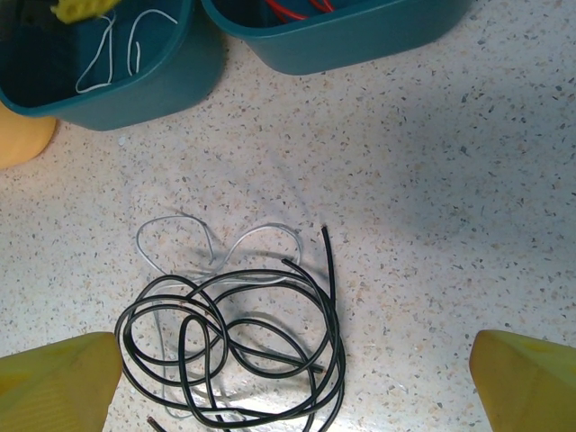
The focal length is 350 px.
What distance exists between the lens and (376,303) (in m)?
0.208

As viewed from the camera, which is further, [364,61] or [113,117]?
[113,117]

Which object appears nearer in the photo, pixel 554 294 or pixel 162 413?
pixel 554 294

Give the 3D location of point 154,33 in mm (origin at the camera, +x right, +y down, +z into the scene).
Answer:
(-110, -152, 286)

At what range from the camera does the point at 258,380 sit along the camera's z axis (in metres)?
0.224

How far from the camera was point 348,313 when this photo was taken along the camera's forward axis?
213 mm

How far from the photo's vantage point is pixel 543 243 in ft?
0.612

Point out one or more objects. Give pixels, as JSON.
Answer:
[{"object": "black cable", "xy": [243, 352]}, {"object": "thin pale wire", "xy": [259, 227]}]

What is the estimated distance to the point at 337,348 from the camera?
7.86 inches

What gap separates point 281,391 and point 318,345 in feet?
0.123

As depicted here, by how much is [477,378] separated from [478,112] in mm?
167

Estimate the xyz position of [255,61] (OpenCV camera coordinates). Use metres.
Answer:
(-0.025, -0.116, 0.258)

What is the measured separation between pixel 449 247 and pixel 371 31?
12.6 centimetres

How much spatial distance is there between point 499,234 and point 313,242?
0.348 ft

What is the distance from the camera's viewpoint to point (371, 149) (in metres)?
0.222

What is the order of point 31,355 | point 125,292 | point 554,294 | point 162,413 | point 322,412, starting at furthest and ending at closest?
point 125,292, point 162,413, point 322,412, point 554,294, point 31,355

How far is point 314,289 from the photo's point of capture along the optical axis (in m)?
0.201

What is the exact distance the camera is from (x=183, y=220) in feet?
0.845
